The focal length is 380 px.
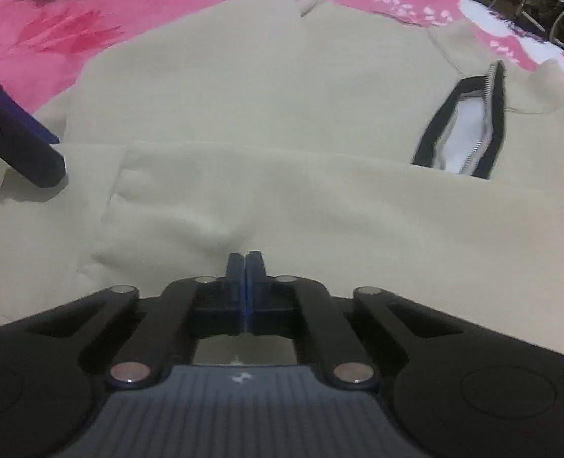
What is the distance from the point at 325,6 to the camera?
330mm

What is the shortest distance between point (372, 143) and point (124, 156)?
157 millimetres

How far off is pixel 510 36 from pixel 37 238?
58.1cm

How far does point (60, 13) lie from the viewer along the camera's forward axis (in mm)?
324

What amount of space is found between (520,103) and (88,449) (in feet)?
1.285

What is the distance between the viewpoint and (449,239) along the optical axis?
20.6 cm

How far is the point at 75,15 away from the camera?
12.71 inches

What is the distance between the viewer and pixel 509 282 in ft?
0.642

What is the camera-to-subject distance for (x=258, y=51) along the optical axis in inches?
11.01

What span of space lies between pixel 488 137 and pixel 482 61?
12.1cm

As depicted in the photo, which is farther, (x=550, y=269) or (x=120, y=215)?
(x=550, y=269)

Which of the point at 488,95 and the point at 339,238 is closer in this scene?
the point at 339,238

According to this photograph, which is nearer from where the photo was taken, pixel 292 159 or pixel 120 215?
pixel 120 215

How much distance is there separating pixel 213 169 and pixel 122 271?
67mm

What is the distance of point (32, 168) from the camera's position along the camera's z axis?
0.143 m

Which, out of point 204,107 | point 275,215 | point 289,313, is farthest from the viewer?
point 204,107

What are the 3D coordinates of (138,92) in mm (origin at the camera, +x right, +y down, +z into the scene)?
(-98, -93, 235)

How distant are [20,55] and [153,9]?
156 millimetres

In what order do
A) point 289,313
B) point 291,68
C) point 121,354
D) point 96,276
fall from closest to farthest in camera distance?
point 121,354 < point 289,313 < point 96,276 < point 291,68

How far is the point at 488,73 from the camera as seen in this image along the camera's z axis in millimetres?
314

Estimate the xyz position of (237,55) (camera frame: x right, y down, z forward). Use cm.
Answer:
(-3.4, -13.6, 27.3)

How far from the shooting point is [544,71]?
309 millimetres

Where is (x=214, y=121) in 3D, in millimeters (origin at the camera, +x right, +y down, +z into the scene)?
(-43, -68, 231)
